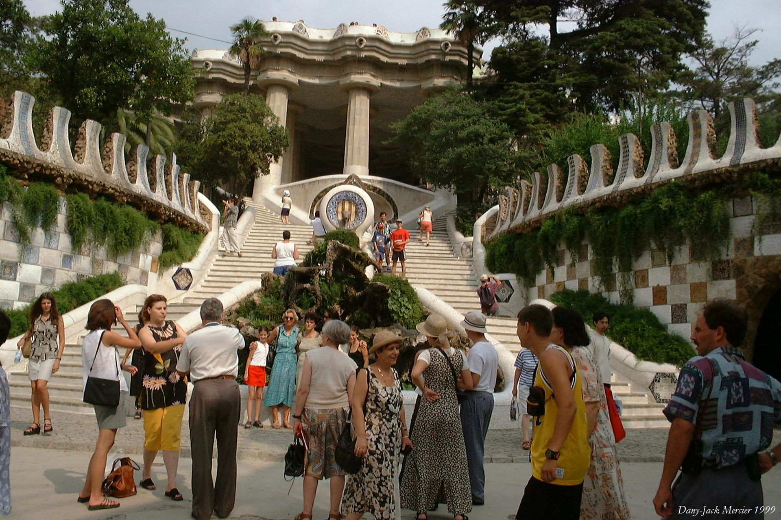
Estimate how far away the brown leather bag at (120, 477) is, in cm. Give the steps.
Opposite edges: (120, 457), (120, 498)
Real size ≈ 31.2 cm
Size in pixels = 498 − 457 = 41 px
Focal length ≈ 640 px
Depth = focal length × real size ÷ size in pixels = 640 × 31.2 ÷ 41 = 487.0 cm
